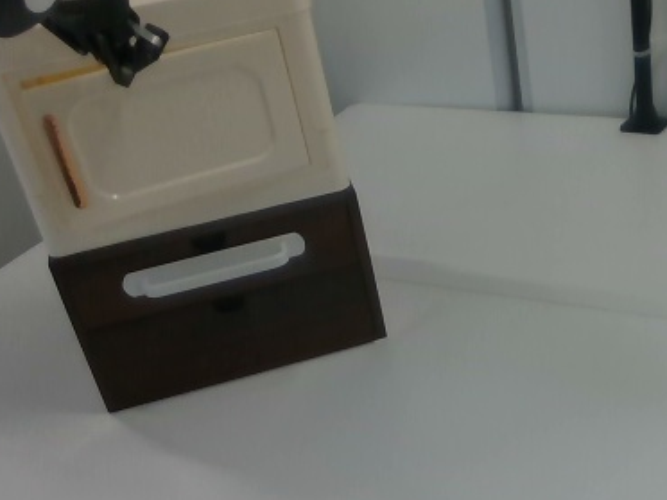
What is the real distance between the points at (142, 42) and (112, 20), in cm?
4.6
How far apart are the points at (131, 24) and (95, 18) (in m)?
0.05
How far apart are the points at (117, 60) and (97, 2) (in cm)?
10.4
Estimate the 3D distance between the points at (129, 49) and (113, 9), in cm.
9.5
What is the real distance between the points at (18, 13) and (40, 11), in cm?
2.0
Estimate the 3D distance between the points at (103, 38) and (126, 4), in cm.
4.4
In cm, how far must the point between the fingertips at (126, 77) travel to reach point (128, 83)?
1.0
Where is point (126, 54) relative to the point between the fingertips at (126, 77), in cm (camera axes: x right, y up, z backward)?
1.7, 1.0, 5.1
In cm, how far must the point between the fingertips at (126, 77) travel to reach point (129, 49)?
5.5
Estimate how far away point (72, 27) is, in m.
0.96
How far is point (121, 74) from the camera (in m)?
1.08
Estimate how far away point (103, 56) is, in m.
1.05
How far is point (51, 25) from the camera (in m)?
1.03
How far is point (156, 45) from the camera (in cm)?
101.4
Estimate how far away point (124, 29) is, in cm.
99.1
